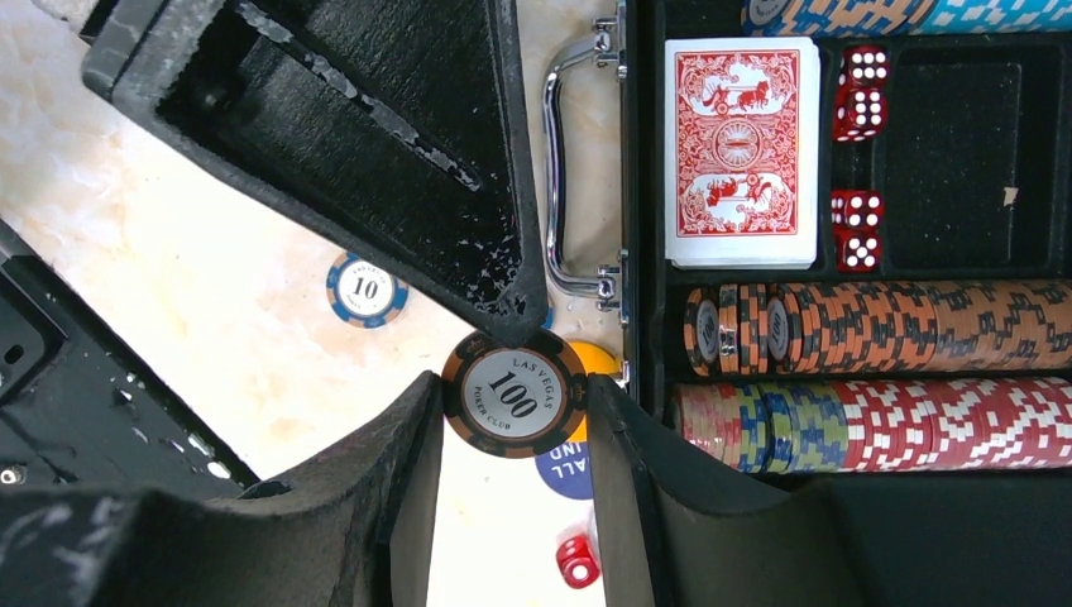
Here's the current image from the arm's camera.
How far does the case handle lie from the point of view of this shot? No need to be exact. Spell it out. Ten inches.
I'm wondering how far the red die at 861,108 is from the case handle at 597,287. No need to be exact. Spell it out. Five inches.
